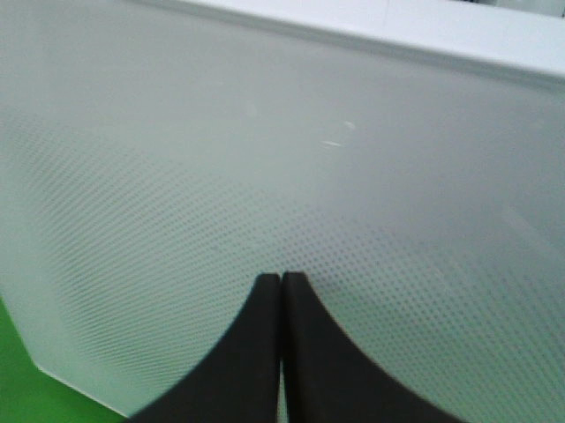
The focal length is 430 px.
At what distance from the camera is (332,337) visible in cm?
8.4

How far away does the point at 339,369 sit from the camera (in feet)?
0.240

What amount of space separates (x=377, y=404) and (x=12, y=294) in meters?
0.223

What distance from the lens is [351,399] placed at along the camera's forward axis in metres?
0.064

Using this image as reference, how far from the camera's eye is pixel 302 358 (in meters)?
0.078

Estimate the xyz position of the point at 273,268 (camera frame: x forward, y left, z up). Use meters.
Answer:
(0.137, 0.002, -0.024)

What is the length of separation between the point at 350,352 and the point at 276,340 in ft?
0.057

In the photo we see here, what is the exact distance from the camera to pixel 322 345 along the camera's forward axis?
8.2cm

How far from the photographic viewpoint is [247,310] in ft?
0.313

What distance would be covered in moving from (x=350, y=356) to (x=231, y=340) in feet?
0.074

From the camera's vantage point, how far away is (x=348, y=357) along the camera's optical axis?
3.05 inches

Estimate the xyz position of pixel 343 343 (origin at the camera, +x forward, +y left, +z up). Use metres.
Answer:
(0.083, -0.012, -0.029)

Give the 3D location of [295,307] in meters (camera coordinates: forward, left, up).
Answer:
(0.096, -0.003, -0.025)

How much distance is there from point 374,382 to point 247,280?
0.079 m

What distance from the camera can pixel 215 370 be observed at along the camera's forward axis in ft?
0.240

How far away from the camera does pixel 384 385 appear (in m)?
0.069
